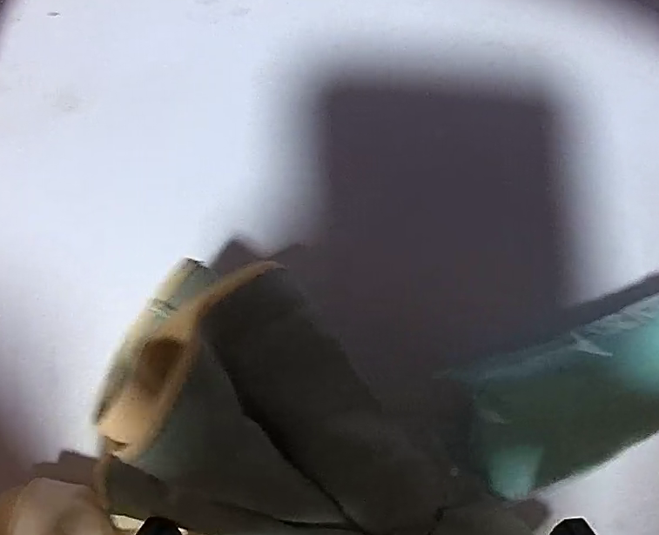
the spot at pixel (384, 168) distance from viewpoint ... 15.3 centimetres
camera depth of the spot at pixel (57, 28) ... 14.3 centimetres
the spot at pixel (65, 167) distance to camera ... 13.9 centimetres
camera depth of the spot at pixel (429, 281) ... 15.2 centimetres
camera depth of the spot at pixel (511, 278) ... 15.6 centimetres
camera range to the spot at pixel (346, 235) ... 14.9 centimetres
